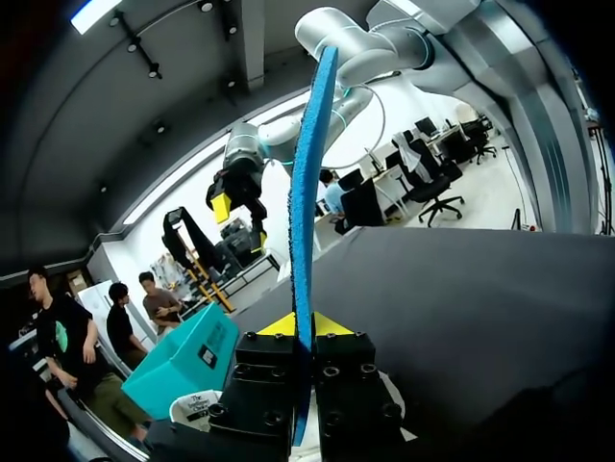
the spot at pixel (222, 90) distance from viewpoint - 8.1 feet
closer: the insole at (309, 184) or the spot at pixel (214, 332) - The insole at (309, 184)
the spot at pixel (152, 206) vs the spot at pixel (171, 242) nearer - The spot at pixel (171, 242)
the spot at pixel (206, 237)/the spot at pixel (389, 319) farther from lens - The spot at pixel (206, 237)
line length the insole at (309, 184) to the spot at pixel (389, 319) - 1.0 feet
distance between the spot at pixel (418, 213) and the spot at pixel (214, 332) - 9.8 feet
